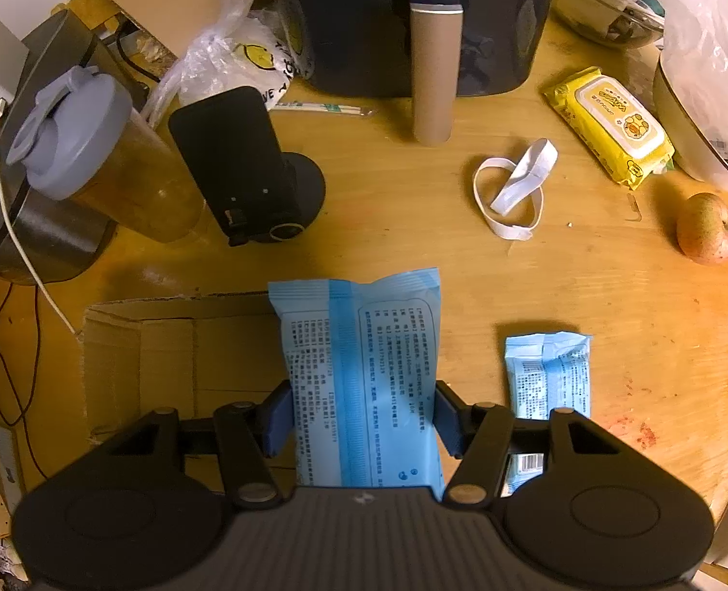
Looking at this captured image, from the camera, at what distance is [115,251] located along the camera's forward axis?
32.0cm

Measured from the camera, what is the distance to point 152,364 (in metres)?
0.286

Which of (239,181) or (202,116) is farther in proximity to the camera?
(239,181)

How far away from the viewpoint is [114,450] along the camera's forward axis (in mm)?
59

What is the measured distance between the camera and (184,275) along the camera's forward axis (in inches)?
12.00

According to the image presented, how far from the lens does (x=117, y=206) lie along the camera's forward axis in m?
0.209

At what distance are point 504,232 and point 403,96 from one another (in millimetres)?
166

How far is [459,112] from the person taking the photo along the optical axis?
1.024 ft

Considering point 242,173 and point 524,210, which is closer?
point 242,173

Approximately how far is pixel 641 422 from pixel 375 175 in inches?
13.25

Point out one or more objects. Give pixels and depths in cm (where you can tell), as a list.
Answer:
- large light-blue wipes pack [363,363]: 12.9 cm
- open cardboard box [136,363]: 28.3 cm
- lidded cup [103,155]: 16.1 cm
- apple [707,228]

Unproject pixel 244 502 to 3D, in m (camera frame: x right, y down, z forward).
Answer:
(-0.021, 0.036, 0.052)

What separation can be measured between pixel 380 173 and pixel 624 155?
0.239 meters

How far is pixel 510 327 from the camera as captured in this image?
271 millimetres

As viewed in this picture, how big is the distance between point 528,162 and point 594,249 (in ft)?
0.324

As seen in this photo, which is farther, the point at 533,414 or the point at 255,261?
the point at 255,261

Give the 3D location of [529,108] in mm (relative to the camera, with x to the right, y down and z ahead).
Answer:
(172, -195, 308)

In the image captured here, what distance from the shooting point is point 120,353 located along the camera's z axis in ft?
0.865
